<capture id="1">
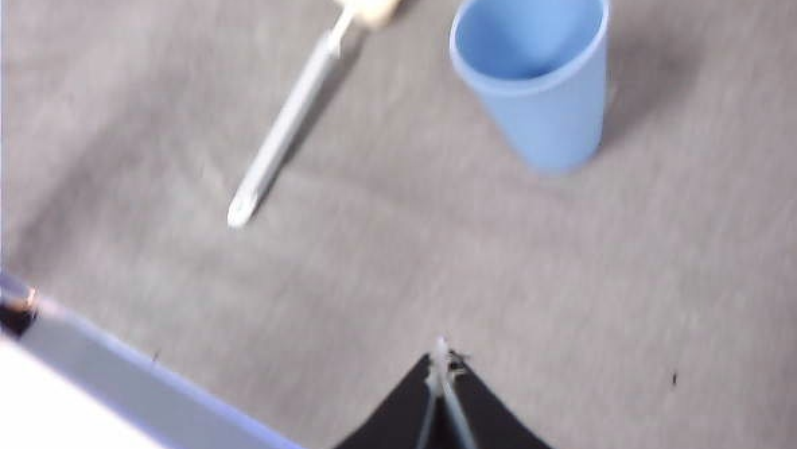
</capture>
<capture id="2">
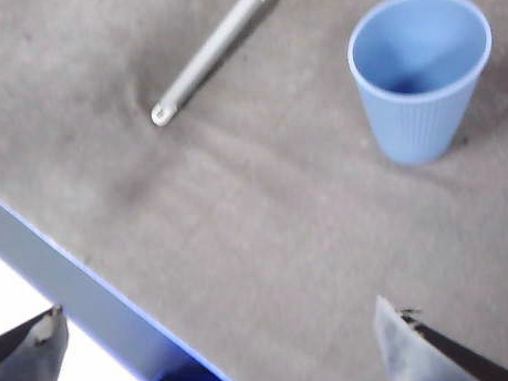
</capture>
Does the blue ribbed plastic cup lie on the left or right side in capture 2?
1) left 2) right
2) right
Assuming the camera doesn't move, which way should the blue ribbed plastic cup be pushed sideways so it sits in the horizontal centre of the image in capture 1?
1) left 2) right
1) left
